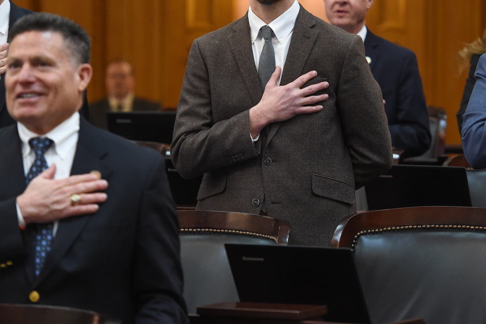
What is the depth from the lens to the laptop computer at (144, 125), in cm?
839.1
